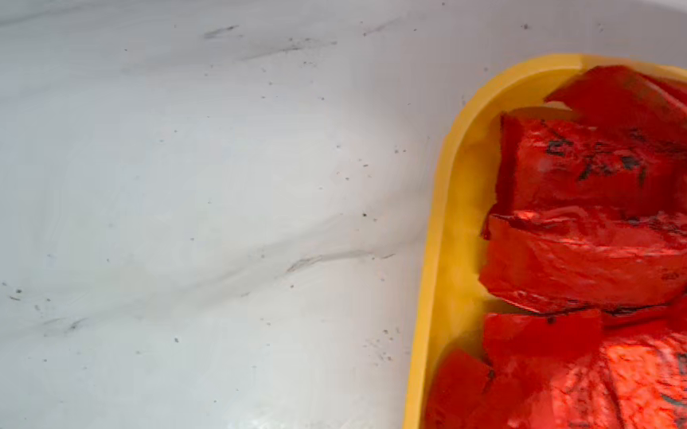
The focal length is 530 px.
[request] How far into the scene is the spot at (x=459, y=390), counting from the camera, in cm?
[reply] 22.7cm
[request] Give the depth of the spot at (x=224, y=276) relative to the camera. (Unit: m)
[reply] 0.268m
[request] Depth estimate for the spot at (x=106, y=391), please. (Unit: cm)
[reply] 27.7cm
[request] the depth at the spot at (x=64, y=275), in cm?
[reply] 27.8cm
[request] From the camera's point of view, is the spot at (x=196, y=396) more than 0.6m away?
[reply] nope
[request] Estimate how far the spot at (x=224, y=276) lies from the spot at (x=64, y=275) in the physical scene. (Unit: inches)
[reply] 2.8in
